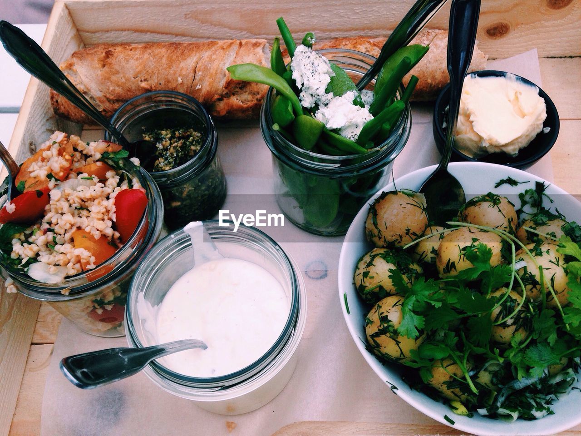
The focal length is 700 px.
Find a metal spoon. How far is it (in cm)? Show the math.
Position in the image: (117, 362)
Endpoints: (64, 374), (203, 342)
Apparent span = sqrt((203 - 64)**2 + (374 - 342)**2) = 143 px
Actual span ~ 7.5 cm
Depth = focal length * actual span / apparent span = 700 * 7.5 / 143 = 36.7 cm
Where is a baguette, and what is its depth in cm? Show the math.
Position in the image: (211, 71)
Endpoints: (51, 92), (486, 57)
Apparent span = sqrt((486 - 51)**2 + (92 - 57)**2) = 436 px
Actual span ~ 32.2 cm
Depth = focal length * actual span / apparent span = 700 * 32.2 / 436 = 51.7 cm
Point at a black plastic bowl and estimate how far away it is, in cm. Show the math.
Position in the image: (501, 157)
Endpoints: (433, 120), (555, 138)
Apparent span = sqrt((555 - 433)**2 + (138 - 120)**2) = 123 px
Actual span ~ 8.8 cm
Depth = focal length * actual span / apparent span = 700 * 8.8 / 123 = 50.1 cm
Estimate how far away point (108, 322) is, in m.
0.468
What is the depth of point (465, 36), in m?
0.412
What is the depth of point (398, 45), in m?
0.439
